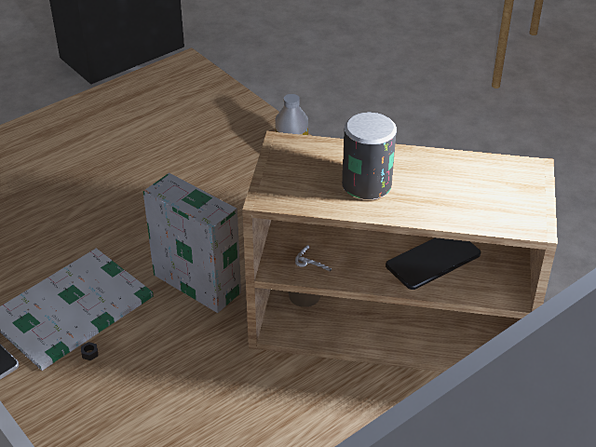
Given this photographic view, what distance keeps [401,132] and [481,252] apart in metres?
1.574

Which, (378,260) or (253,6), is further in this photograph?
(253,6)

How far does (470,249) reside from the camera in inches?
63.10

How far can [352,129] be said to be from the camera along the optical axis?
1.426m

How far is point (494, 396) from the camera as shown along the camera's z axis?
1.060 m

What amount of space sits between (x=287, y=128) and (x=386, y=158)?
1.722 feet

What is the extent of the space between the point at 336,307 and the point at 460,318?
0.684 feet

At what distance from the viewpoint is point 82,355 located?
1.641m

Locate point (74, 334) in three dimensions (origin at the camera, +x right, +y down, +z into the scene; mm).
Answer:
(-368, 184, 1671)

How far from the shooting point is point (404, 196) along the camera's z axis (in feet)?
4.887

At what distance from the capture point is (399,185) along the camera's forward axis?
1.507m

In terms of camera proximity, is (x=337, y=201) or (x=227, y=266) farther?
(x=227, y=266)

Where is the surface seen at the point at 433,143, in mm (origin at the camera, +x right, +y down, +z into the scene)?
(415, -244, 3105)

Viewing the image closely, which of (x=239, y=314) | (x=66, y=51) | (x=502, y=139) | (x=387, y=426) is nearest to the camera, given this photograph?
(x=387, y=426)

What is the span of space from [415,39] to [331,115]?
21.71 inches

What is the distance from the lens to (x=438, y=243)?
5.290ft

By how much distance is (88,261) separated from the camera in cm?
180.3
